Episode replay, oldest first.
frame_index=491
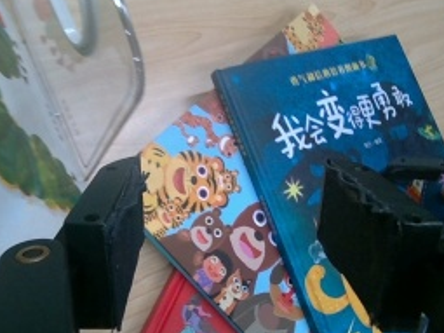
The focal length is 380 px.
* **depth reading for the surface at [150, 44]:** 291 mm.
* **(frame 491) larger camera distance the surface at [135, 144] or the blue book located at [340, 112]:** The blue book located at [340, 112].
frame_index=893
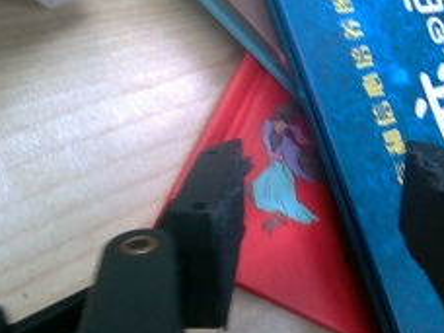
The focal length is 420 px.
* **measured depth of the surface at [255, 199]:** 124 mm.
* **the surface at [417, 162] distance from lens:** 86 mm.
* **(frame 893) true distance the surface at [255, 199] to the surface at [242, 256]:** 17 mm.
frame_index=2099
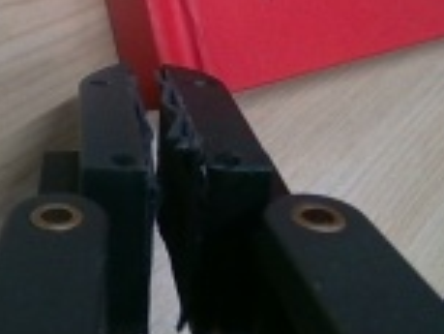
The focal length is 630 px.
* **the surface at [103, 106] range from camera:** 82 mm.
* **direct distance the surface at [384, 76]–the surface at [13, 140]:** 108 mm.
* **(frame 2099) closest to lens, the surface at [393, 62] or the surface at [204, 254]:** The surface at [204, 254].
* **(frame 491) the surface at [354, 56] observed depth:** 348 mm.
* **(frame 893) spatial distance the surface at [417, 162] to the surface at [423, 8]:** 82 mm.
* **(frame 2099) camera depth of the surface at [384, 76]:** 173 mm.
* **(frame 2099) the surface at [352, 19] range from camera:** 143 mm.
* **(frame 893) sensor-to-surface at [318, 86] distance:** 122 mm.
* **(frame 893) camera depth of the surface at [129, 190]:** 125 mm.
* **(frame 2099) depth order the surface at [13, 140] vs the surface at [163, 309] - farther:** The surface at [163, 309].
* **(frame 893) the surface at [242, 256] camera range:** 119 mm.
